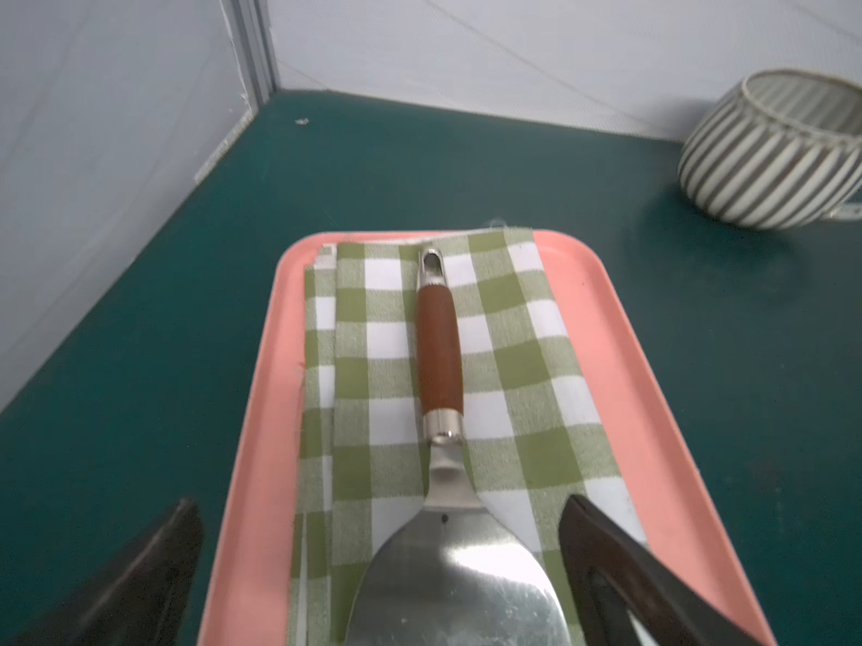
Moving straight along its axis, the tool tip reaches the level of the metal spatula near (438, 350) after 4.0 inches.
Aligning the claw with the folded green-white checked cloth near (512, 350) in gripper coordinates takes 3.0 inches to the right and 0.9 inches down.
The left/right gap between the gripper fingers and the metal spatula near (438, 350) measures 1.2 inches to the right.
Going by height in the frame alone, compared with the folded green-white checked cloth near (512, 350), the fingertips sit lower.
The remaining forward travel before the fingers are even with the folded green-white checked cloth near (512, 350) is 4.6 inches.
